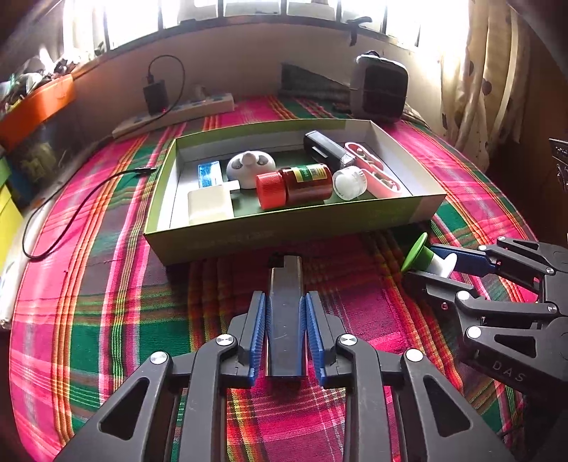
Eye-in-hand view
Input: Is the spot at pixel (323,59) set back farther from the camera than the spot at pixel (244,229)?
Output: Yes
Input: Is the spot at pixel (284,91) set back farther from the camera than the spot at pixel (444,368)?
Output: Yes
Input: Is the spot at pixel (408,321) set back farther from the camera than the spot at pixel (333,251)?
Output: No
